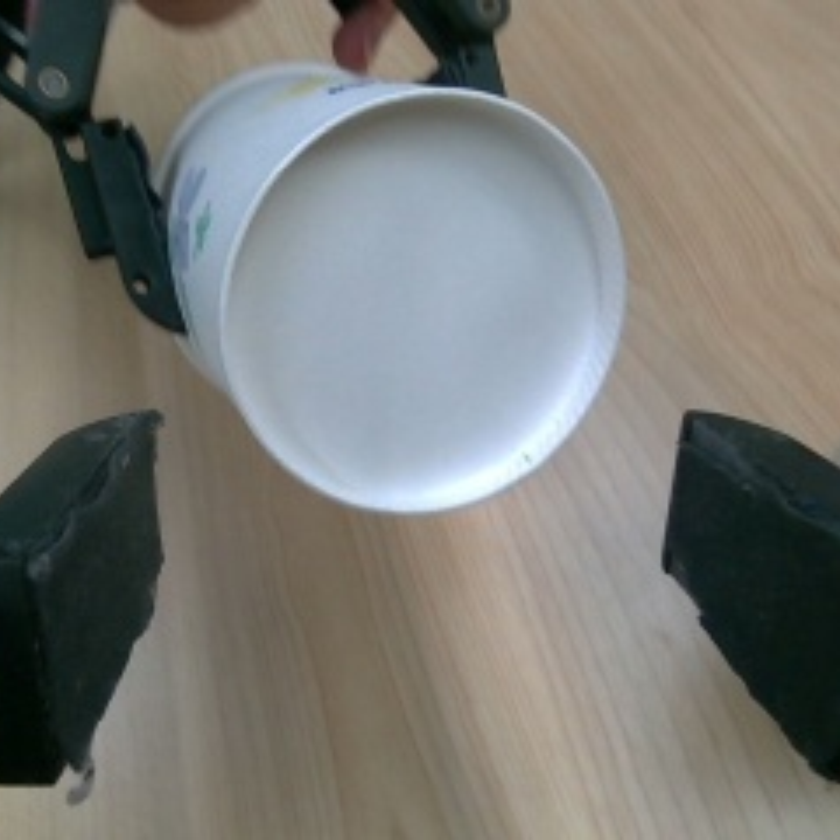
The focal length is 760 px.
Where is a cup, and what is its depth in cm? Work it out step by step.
Pixel: (397, 236)
Edges: (173, 258), (618, 334)
Size in the image = sqrt((618 - 173)**2 + (334 - 258)**2) = 451 px
True size ~ 7.6 cm
Depth = focal length * true size / size in the image = 760 * 7.6 / 451 = 12.8 cm
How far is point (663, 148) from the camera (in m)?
0.295
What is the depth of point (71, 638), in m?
0.071
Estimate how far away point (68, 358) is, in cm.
28.8
